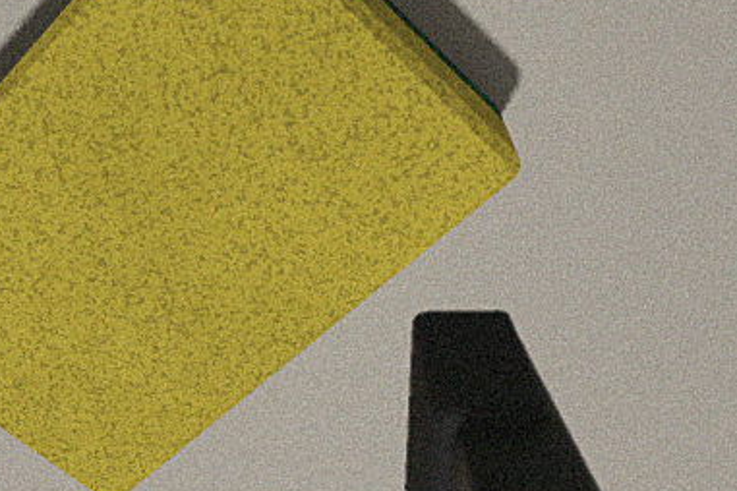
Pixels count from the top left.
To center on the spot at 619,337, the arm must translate right.
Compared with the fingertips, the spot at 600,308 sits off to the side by 8 cm to the right.
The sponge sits 7 cm from the gripper's fingertips.
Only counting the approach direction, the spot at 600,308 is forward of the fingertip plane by 9 cm.
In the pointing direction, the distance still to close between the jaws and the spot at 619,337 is 9 cm.
